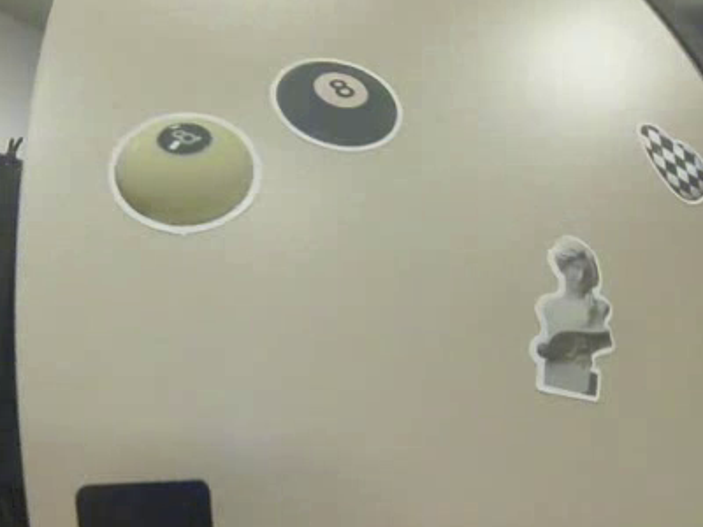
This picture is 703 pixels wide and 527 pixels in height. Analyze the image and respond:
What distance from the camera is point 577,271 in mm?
206

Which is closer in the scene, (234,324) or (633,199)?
(234,324)

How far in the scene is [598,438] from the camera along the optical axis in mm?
182

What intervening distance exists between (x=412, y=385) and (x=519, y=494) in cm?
5.5

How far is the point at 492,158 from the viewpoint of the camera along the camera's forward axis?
216 mm

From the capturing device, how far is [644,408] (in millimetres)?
194

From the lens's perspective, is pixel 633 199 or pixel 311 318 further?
pixel 633 199

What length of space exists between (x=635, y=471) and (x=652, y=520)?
0.081ft

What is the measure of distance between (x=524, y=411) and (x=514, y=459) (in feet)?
0.060

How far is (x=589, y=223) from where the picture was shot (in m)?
0.218

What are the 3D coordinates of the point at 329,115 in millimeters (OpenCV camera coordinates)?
(-6, -62, 201)

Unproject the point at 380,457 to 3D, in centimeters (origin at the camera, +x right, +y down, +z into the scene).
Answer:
(0.9, 6.3, 15.7)

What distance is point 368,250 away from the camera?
0.598 feet

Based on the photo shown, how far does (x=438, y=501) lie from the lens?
0.157 meters

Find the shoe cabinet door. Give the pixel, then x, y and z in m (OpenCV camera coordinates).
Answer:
(429, 476), at (0.025, 0.071, 0.159)

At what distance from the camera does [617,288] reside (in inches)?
8.27

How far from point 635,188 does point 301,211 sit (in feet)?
0.507
